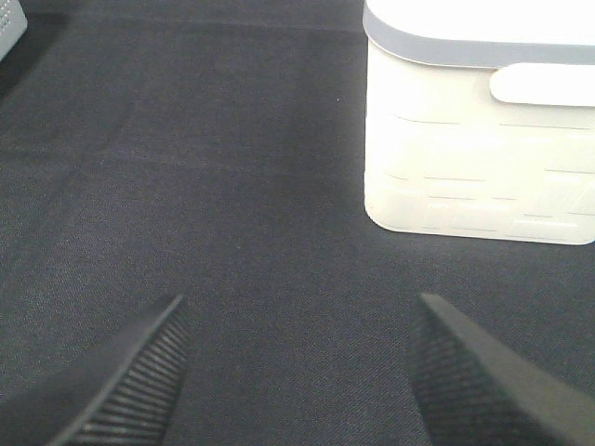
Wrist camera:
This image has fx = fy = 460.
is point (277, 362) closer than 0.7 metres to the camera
yes
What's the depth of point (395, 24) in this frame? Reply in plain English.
The z-distance from the camera to point (395, 24) is 0.278 metres.
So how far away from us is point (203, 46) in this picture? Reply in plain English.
The camera sees point (203, 46) at a depth of 0.644 metres.
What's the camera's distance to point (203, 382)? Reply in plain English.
The z-distance from the camera to point (203, 382) is 0.360 metres.
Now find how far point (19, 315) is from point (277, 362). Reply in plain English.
The distance from point (277, 362) to point (19, 315) is 0.225 metres.
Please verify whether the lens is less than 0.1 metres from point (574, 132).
no
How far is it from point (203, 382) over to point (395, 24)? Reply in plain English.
Taking depth into account, point (203, 382) and point (395, 24) are 0.288 metres apart.
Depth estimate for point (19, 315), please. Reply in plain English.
Relative to the camera, point (19, 315) sits at a depth of 0.400 metres.
